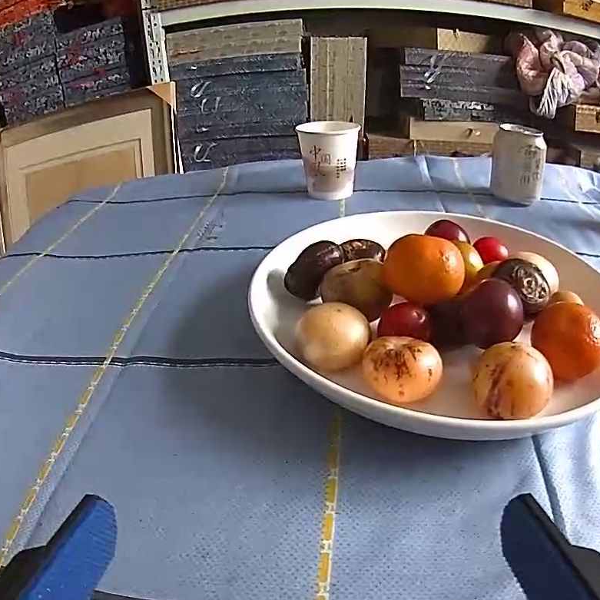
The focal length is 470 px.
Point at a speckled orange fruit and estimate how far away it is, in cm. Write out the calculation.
Pixel: (422, 270)
Edges: (383, 262), (464, 277)
Size in the image = √((464 - 383)² + (277 - 262)²) = 82 px
Physical size ≈ 4.8 cm
Depth = focal length × physical size / size in the image = 470 × 4.8 / 82 = 27.5 cm
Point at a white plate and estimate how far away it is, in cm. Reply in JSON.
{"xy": [269, 304], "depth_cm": 29.6}
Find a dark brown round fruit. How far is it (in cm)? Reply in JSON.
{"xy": [491, 311], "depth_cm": 23.4}
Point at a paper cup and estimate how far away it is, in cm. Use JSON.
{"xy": [329, 144], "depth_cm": 47.4}
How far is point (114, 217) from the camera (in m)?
0.52
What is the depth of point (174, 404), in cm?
27.0
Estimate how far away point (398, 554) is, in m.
0.19
